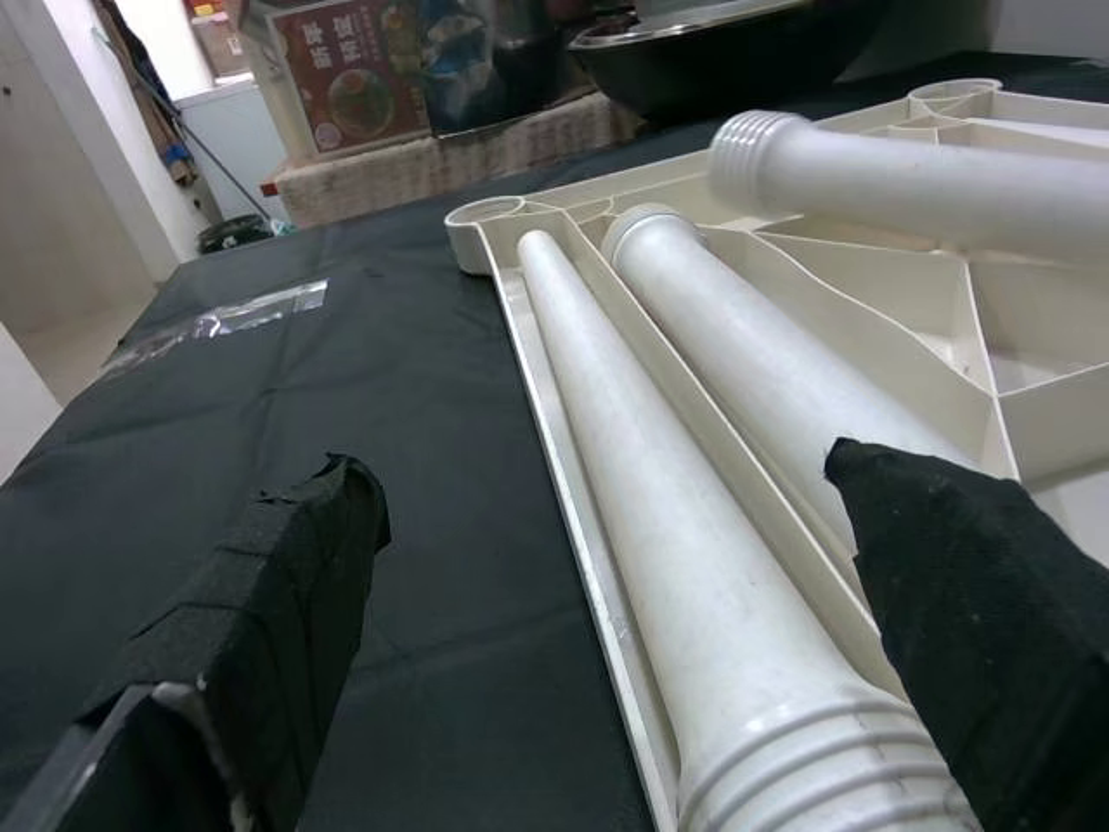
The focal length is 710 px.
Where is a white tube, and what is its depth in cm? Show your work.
Pixel: (972, 198)
Edges: (905, 231), (919, 142)
Size in pixels = √((919 − 905)² + (231 − 142)²) = 90 px
Actual size ≈ 3.5 cm
Distance = focal length × actual size ÷ size in pixels = 710 × 3.5 ÷ 90 = 27.6 cm
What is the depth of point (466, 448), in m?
0.28
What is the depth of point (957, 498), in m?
0.08
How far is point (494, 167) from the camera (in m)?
1.02
